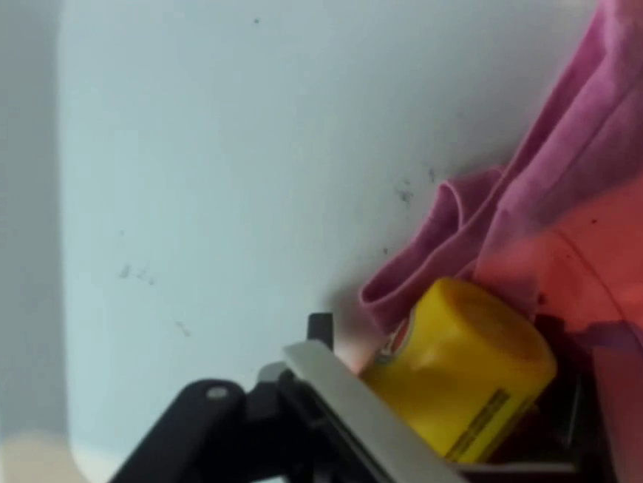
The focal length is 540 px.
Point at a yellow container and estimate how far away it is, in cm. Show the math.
Pixel: (467, 363)
Endpoints: (404, 321), (520, 419)
Size in the image = √((520 - 404)² + (419 - 321)²) = 152 px
Real size ≈ 3.7 cm
Depth = focal length · real size / size in the image = 540 · 3.7 / 152 = 13.1 cm
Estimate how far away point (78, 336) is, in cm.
16.2
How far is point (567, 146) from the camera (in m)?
0.126
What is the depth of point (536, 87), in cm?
13.8
